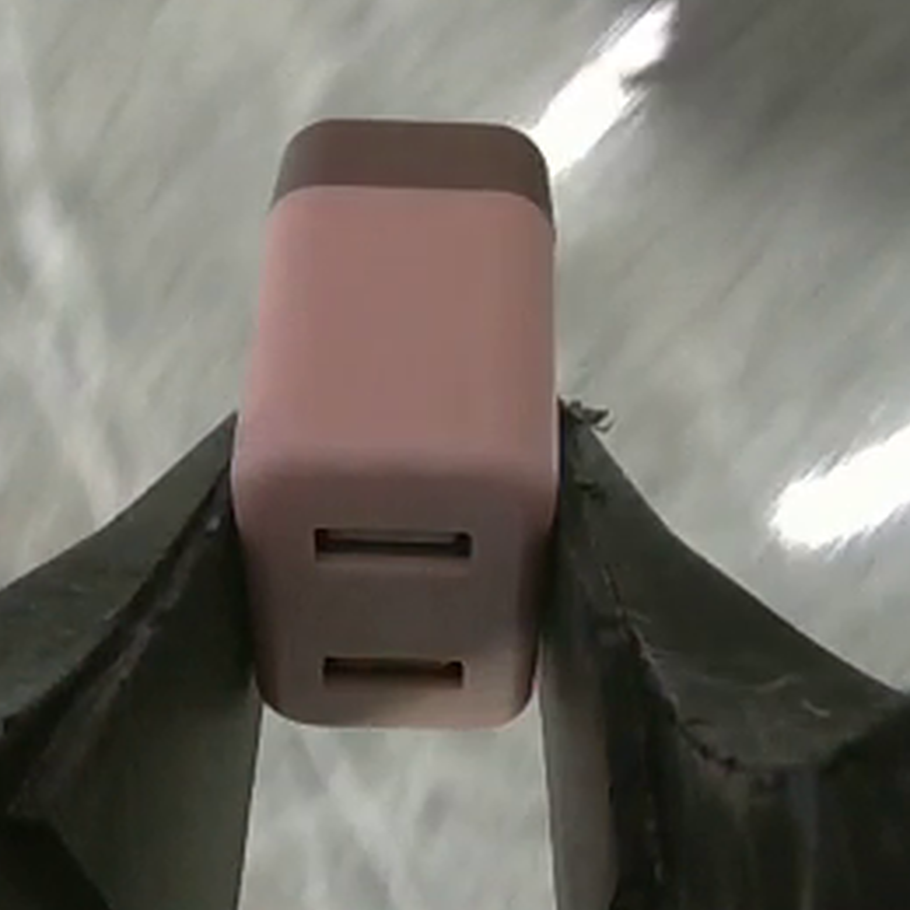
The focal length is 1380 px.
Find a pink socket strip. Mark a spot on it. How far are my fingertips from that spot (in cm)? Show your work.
Where the fingertips would meet: at (404, 447), depth ~ 14.9 cm
Pink socket strip: at (400, 404), depth ~ 11.3 cm
Forward = object depth - fingertip depth = 11.3 - 14.9 = -3.6 cm
Right of the fingertips ~ 0.1 cm
Down from the fingertips ~ -0.8 cm
Straight-line distance = sqrt(forward**2 + right**2 + down**2) = sqrt((-3.6)**2 + 0.1**2 + (-0.8)**2) = 3.7 cm
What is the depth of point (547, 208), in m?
0.130
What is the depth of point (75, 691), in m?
0.077
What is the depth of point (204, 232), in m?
0.229
